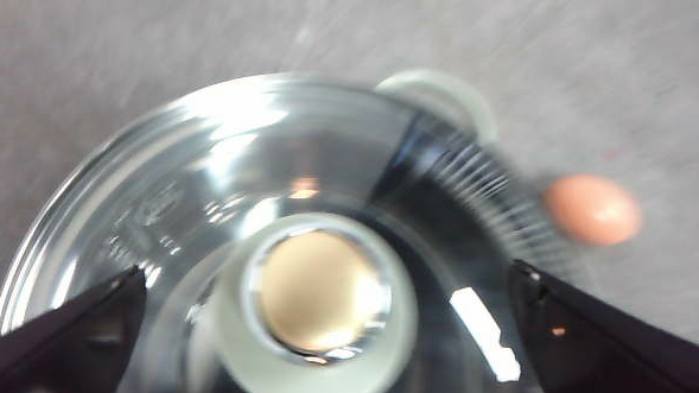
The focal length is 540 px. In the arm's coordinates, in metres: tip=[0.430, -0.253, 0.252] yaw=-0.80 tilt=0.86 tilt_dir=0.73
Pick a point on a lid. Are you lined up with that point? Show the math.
Lid: pixel (262, 189)
Going straight down, the gripper lands at: (322, 321)
Gap right in the picture: about -0.030 m
Gap up in the picture: about 0.095 m
Picture right, in the arm's axes = (cos(yaw), sin(yaw)) = (cos(-0.80), sin(-0.80)) = (0.697, -0.717)
Picture up, in the arm's axes = (-sin(yaw), cos(yaw)) = (0.717, 0.697)
Move = gap right * picture right + gap up * picture up = -0.030 * (0.697, -0.717) + 0.095 * (0.717, 0.697) = (0.047, 0.088) m
Target = tip + move = (0.430, -0.253) + (0.047, 0.088) = (0.477, -0.165) m
Length of the move = sqrt(0.047^2 + 0.088^2) = 0.100 m
Lined up (within 0.02 m)? 0.100 >= 0.02, so no
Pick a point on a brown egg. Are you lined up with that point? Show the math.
Brown egg: pixel (589, 205)
Going straight down, the gripper lands at: (322, 321)
Gap right in the picture: about 0.191 m
Gap up in the picture: about 0.119 m
Picture right, in the arm's axes = (cos(yaw), sin(yaw)) = (cos(-0.80), sin(-0.80)) = (0.697, -0.717)
Picture up, in the arm's axes = (-sin(yaw), cos(yaw)) = (0.717, 0.697)
Move = gap right * picture right + gap up * picture up = 0.191 * (0.697, -0.717) + 0.119 * (0.717, 0.697) = (0.218, -0.054) m
Target = tip + move = (0.430, -0.253) + (0.218, -0.054) = (0.648, -0.307) m
Length of the move = sqrt(0.218^2 + (-0.054)^2) = 0.225 m
Lined up (within 0.02 m)? 0.225 >= 0.02, so no
